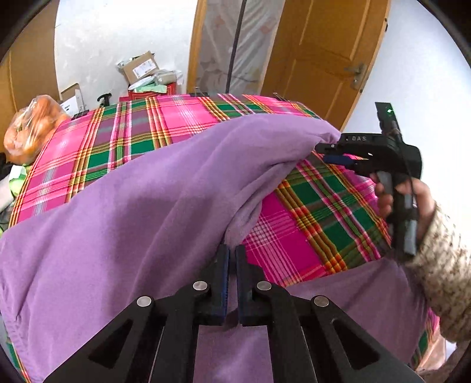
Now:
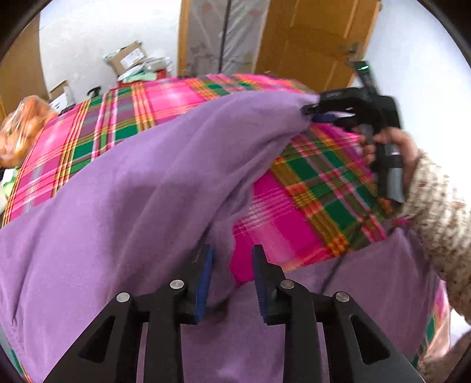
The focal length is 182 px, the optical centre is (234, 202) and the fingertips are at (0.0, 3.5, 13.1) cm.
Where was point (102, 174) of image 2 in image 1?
[119, 186]
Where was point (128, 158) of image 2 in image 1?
[145, 173]
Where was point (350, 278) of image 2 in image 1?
[345, 293]
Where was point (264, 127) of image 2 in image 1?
[273, 151]
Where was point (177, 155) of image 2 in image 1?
[193, 173]
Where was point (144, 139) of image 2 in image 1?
[161, 156]
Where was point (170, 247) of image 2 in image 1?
[184, 256]
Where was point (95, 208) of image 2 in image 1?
[112, 217]
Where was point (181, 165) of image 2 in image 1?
[197, 182]
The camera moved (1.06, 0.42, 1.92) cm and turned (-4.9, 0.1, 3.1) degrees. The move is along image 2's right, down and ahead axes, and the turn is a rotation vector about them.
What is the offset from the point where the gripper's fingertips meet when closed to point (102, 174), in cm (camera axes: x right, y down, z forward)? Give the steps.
Same point in image 1: (119, 186)
Lens distortion: too large to triangulate
Estimated depth ≈ 15.9 cm
Right of the camera ≈ -14.5 cm
Down from the camera ≈ -3.1 cm
From the fingertips = (right, down, depth) - fingertips = (-14.5, -3.1, 15.9) - (0.0, 3.5, 13.1) = (-14.5, -6.6, 2.8) cm
Would the fingertips close on that exact spot? no
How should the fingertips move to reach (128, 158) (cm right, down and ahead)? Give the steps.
Same point in image 1: (145, 173)
Lens distortion: too large to triangulate
Estimated depth ≈ 17.6 cm
Right of the camera ≈ -12.0 cm
Down from the camera ≈ -5.0 cm
From the fingertips = (right, down, depth) - fingertips = (-12.0, -5.0, 17.6) - (0.0, 3.5, 13.1) = (-12.0, -8.5, 4.5) cm
Would the fingertips close on that exact spot? no
